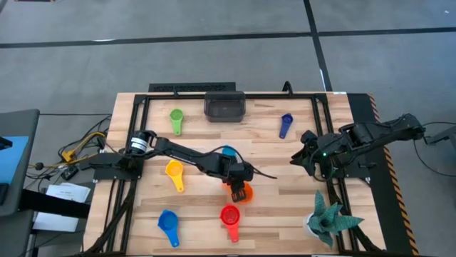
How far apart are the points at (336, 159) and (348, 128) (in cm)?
22.9
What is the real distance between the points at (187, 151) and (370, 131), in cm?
56.6
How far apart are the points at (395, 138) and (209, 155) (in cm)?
65.9
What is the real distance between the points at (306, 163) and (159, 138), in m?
0.465
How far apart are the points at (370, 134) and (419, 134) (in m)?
0.211
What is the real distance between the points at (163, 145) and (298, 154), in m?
0.490
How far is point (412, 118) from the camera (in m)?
0.717
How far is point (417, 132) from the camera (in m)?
0.738
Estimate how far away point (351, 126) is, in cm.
70.3
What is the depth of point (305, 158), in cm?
73.9
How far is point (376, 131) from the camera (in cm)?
68.9
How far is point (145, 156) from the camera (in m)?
0.688
